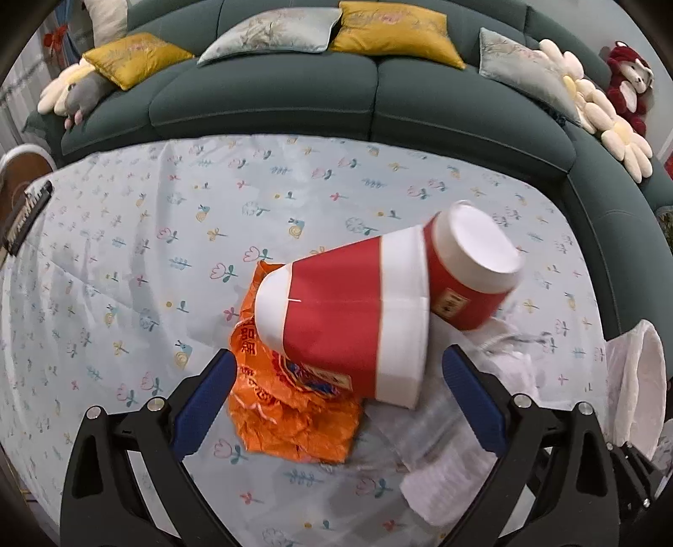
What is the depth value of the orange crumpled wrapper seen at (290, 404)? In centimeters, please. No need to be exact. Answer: The orange crumpled wrapper seen at (290, 404) sits 13cm from the camera.
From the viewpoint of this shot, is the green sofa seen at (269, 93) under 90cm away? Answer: yes
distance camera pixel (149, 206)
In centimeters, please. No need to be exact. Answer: The camera depth at pixel (149, 206) is 22cm.
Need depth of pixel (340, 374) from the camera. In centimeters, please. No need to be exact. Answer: Pixel (340, 374) lies at roughly 12cm from the camera.
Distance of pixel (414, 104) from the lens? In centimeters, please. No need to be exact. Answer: The camera is separated from pixel (414, 104) by 53cm.
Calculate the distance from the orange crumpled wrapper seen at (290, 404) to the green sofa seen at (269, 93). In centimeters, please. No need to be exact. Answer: Measured in 3D, the distance from the orange crumpled wrapper seen at (290, 404) to the green sofa seen at (269, 93) is 69cm.
